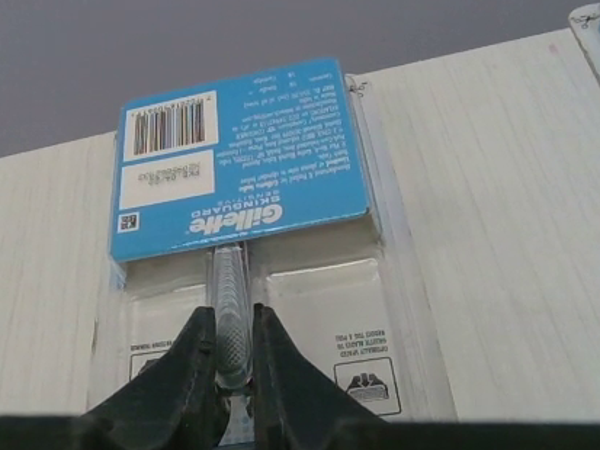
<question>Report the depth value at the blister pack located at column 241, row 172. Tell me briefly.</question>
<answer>That's 17.9 centimetres.</answer>
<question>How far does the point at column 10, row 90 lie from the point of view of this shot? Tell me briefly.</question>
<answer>Depth: 32.9 centimetres.</answer>
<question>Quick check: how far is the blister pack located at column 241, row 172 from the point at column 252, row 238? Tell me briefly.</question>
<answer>Roughly 2.1 centimetres.</answer>
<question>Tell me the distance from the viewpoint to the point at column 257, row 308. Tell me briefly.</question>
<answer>About 14.8 centimetres from the camera.</answer>
